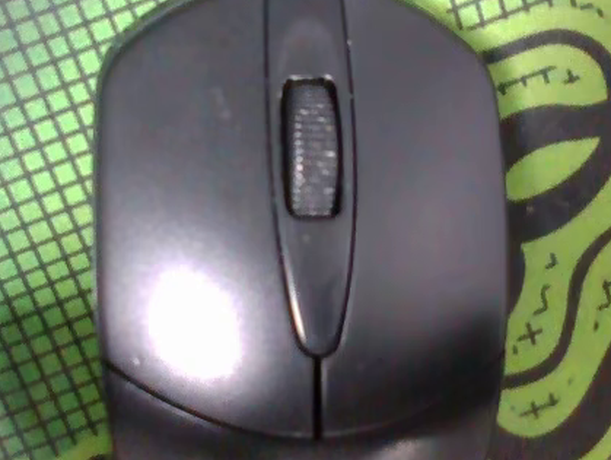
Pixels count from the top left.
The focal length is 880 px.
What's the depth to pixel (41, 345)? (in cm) 13.9 cm
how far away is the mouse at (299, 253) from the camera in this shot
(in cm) 10.9 cm
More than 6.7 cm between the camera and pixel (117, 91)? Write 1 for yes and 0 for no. 1
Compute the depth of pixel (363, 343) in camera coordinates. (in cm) 11.2 cm
